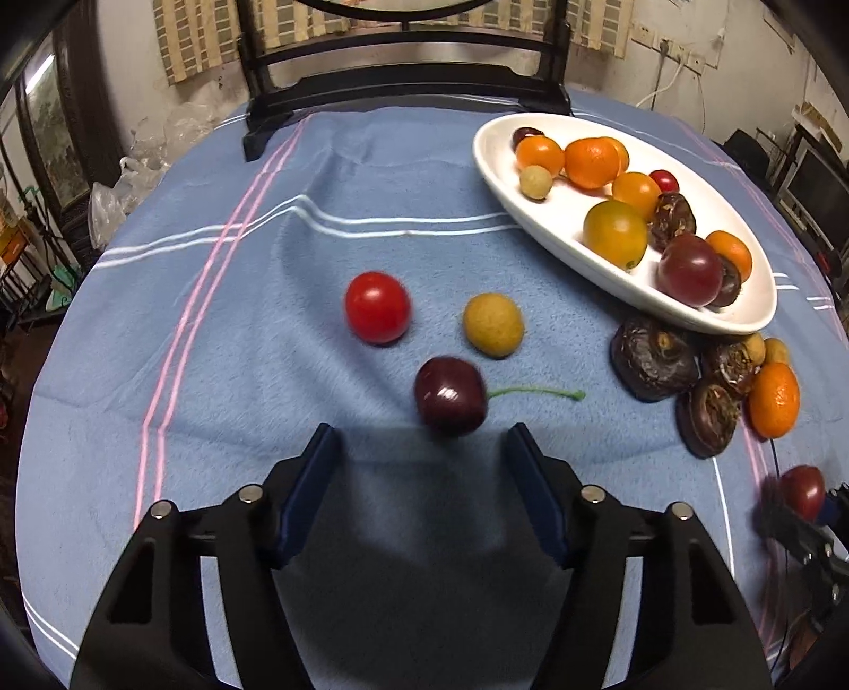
the dark cherry at (449, 389) z-depth:
0.11 meters
the red cherry tomato at (375, 298) physical width:
0.03 meters
Euclidean distance the dark cherry at (449, 389) to the red cherry tomato at (375, 298):
0.05 meters
depth at the red cherry tomato at (375, 298):
0.13 meters
